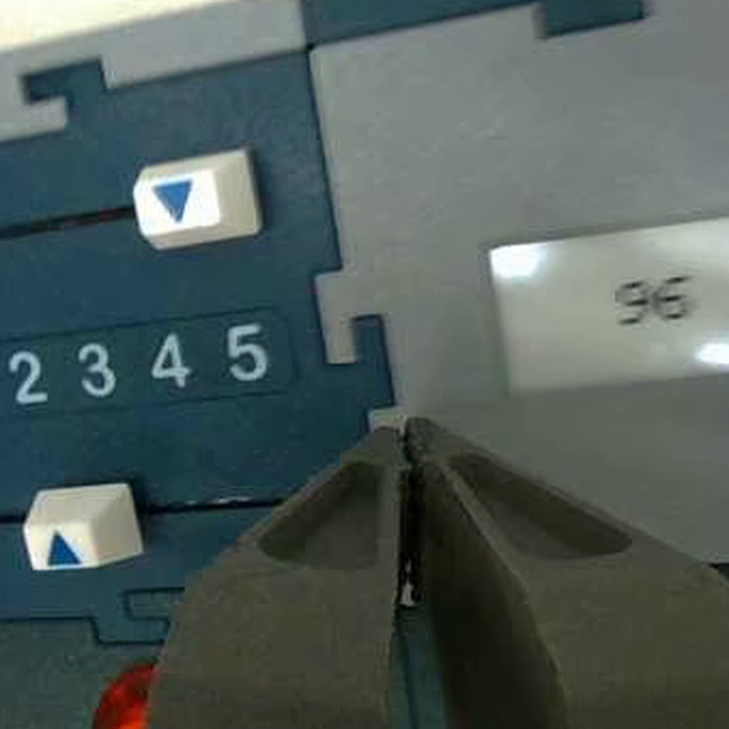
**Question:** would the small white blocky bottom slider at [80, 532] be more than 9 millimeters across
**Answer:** Yes

